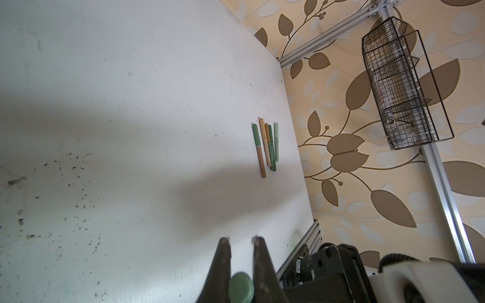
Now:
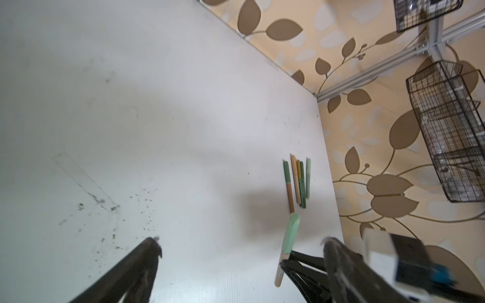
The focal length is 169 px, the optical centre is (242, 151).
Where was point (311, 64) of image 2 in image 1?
[274, 21]
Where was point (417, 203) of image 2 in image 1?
[367, 156]
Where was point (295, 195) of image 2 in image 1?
[266, 159]
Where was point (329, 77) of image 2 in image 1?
[292, 38]
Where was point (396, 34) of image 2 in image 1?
out of view
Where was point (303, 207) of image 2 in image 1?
[273, 170]
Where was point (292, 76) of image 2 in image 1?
[255, 35]
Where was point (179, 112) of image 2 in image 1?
[114, 53]
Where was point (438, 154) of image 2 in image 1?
[386, 108]
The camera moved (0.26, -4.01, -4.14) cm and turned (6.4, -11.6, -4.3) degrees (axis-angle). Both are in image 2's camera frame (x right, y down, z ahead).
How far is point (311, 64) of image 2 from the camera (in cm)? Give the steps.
In image 1: (274, 21)
Lens distortion: small, but non-square pixels can throw off triangulation
Estimated depth: about 68.1 cm
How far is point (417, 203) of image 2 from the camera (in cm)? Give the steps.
In image 1: (367, 156)
Lens distortion: small
With the camera's turn undone = (367, 156) rotated by (-6.4, 11.6, 4.3) degrees = (431, 191)
Disparity in x = 431 - 417 = 14 px
Pixels from centre = 431 - 242 = 189 px
Depth = (focal length * move right - pixels from centre * move ahead) / disparity = (169 * 0.26 - 189 * (-4.14)) / 14 = (43.94 - (-782.46)) / 14 = 826.4 / 14 = 59.0 cm
